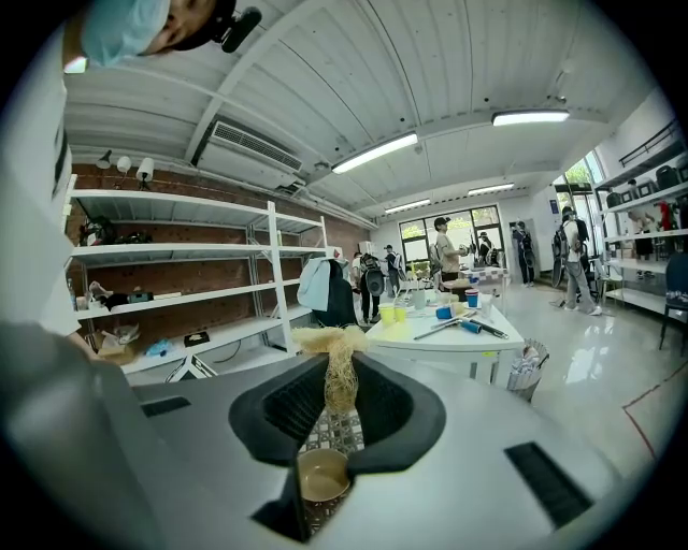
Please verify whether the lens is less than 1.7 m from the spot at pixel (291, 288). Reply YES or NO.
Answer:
NO
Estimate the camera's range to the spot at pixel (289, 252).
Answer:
~2.29 m
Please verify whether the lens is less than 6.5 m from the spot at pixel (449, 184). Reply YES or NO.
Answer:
YES
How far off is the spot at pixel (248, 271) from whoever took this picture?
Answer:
~2.12 m
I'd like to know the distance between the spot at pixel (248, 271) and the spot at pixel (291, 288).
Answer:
~0.79 m
